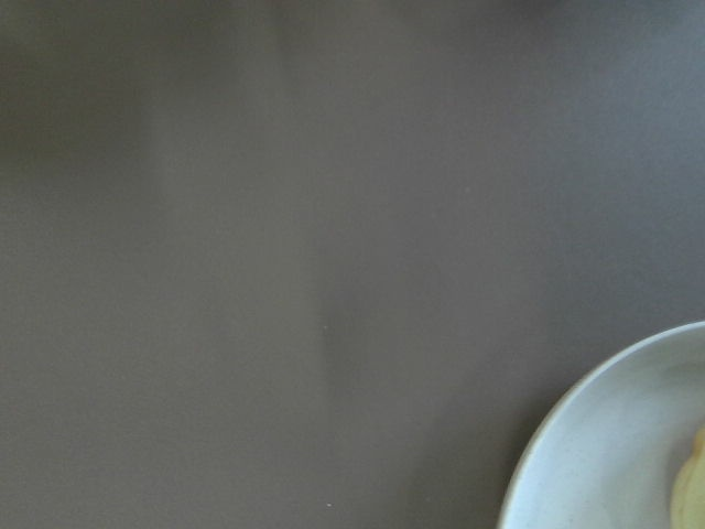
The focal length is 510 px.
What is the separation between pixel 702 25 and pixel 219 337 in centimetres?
30.6

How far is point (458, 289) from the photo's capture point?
9.79 inches

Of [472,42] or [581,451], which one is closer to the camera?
[581,451]

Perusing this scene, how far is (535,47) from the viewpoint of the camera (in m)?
0.271

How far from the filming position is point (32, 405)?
230mm

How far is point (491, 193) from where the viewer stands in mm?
257

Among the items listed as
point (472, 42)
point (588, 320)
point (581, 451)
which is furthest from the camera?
point (472, 42)

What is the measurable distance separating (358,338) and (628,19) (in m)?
0.227

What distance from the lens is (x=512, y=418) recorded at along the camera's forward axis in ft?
0.788

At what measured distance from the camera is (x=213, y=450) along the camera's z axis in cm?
23.1

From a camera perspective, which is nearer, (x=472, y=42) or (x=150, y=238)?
(x=150, y=238)

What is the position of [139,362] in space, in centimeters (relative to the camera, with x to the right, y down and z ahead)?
(-9.8, 4.3, 23.5)

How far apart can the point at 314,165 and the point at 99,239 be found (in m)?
0.108

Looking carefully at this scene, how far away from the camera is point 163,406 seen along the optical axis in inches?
9.17

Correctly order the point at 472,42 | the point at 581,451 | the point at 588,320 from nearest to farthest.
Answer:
the point at 581,451 < the point at 588,320 < the point at 472,42

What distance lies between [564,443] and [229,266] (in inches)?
6.81

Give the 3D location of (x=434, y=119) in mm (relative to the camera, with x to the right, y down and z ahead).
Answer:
(42, -76, 262)

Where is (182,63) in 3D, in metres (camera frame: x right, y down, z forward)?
(-0.086, -0.103, 0.259)

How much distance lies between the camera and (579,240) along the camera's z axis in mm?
256

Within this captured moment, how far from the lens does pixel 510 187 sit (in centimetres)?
25.8

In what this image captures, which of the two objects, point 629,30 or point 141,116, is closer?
point 141,116

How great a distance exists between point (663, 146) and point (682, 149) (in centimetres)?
1.0

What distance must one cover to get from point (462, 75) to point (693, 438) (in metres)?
0.204
